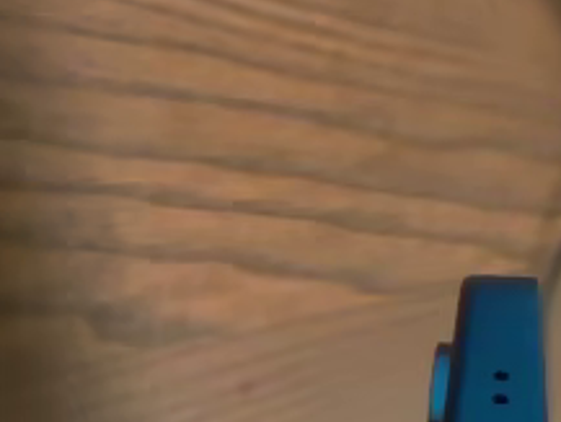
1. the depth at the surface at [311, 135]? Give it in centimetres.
Roughly 26.3 cm.
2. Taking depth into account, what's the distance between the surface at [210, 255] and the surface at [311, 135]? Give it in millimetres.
That's roughly 51 mm.
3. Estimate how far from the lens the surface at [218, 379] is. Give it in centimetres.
Approximately 24.0 cm.
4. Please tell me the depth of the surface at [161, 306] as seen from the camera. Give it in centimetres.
Estimated at 22.7 cm.
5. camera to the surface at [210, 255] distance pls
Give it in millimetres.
Close to 237 mm.
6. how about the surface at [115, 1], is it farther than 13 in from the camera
No
